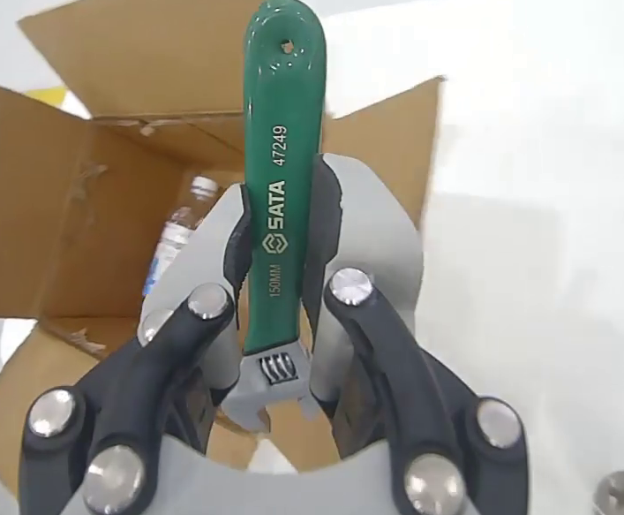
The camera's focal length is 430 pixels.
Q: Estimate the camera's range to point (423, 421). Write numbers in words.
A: seven centimetres
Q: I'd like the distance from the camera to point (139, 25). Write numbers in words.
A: thirty centimetres
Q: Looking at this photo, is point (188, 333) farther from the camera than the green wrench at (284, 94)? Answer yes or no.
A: no
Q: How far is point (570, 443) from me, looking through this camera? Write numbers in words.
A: thirty-five centimetres
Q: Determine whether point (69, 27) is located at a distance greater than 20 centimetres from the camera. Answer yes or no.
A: yes
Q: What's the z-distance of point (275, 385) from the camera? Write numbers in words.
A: fifteen centimetres
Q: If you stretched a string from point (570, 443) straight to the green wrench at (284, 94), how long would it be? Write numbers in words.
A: thirty-seven centimetres
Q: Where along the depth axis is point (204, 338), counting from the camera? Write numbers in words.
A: eight centimetres
